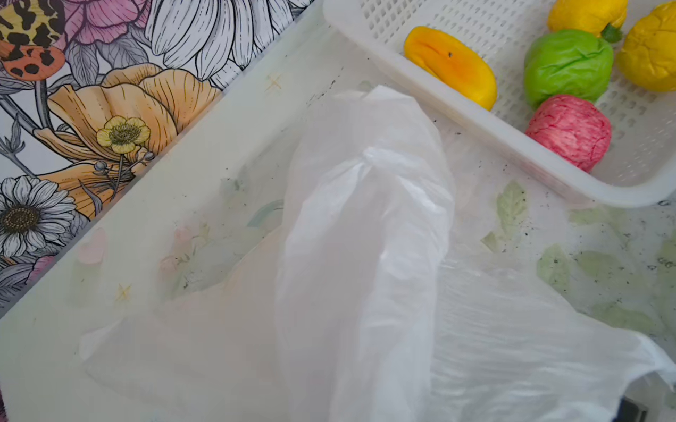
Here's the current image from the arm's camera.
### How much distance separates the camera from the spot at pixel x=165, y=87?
About 50.6 centimetres.

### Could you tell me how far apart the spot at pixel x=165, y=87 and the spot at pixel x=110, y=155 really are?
About 12.0 centimetres.

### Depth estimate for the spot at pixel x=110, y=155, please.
About 51.9 centimetres.

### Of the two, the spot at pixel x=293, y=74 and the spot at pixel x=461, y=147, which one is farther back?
The spot at pixel x=293, y=74.

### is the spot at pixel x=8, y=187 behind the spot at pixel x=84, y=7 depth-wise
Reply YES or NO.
YES.

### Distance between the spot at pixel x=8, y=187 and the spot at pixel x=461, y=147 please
About 55.7 centimetres.

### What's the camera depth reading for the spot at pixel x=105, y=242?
About 51.3 centimetres.

